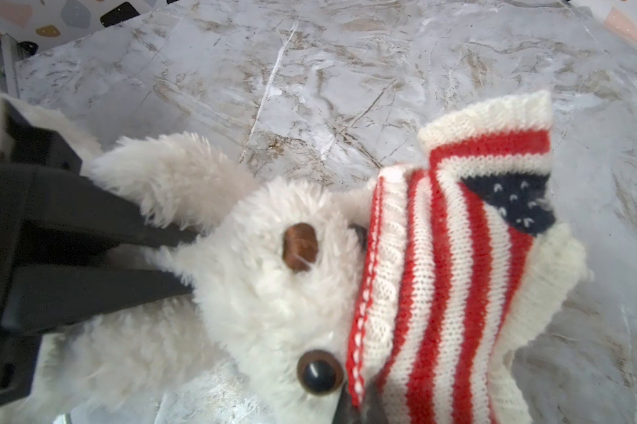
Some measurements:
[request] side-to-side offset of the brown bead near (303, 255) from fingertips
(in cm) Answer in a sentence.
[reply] Measured left/right from the fingertips, the brown bead near (303, 255) sits 1.6 centimeters left.
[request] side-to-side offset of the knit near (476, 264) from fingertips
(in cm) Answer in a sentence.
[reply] Measured left/right from the fingertips, the knit sits 4.0 centimeters right.
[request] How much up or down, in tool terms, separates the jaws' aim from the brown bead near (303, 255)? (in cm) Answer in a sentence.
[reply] The TCP, moving up or down in the tool frame to center on the brown bead near (303, 255), needs to go 4.3 centimeters up.
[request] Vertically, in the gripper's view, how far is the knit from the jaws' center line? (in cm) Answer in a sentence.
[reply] Looking through the wrist camera, the vertical separation between the gripper's forward line and the knit is 3.9 centimeters up.
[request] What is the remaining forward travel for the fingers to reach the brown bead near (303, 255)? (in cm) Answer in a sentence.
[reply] Projected onto the approach axis, the distance from the fingertips to the brown bead near (303, 255) comes to 1.5 centimeters.
